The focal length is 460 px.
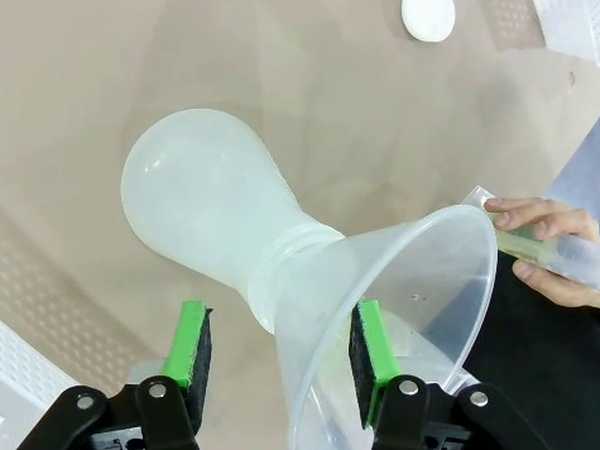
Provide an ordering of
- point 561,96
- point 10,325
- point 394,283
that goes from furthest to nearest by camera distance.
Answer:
point 561,96 → point 10,325 → point 394,283

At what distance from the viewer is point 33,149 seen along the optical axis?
0.252 meters

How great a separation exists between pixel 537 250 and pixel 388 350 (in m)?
0.267

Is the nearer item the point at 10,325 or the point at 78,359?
the point at 10,325

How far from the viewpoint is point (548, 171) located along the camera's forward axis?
20.51 inches

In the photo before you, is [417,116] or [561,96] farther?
[561,96]

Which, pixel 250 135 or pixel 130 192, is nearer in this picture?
pixel 130 192

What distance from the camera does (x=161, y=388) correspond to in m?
0.097

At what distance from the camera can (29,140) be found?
24.9 centimetres

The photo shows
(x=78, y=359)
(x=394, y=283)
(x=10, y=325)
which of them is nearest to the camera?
(x=394, y=283)

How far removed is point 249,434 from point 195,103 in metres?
0.319

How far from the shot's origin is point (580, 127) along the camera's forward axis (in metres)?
0.534

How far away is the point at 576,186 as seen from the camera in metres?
2.279

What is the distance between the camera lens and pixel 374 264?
114 millimetres

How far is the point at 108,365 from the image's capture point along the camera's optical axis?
324mm

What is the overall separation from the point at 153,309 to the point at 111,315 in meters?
0.032

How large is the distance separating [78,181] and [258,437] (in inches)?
12.16

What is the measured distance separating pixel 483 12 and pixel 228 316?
370 mm

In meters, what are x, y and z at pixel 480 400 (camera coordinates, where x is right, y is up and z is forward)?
(0.044, -0.042, 0.098)

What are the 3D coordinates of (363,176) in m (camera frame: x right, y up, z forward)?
(0.053, 0.041, 0.380)

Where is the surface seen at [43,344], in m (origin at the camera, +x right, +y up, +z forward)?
(-0.188, -0.090, 0.294)

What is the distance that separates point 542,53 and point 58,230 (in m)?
0.517

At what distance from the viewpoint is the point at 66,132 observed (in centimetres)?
25.9
